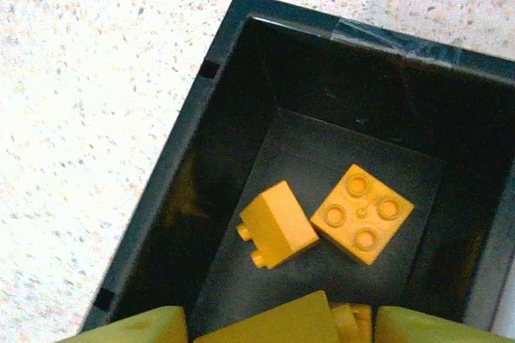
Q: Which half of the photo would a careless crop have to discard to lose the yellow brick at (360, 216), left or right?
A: right
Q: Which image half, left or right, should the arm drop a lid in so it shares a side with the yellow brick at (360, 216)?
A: right
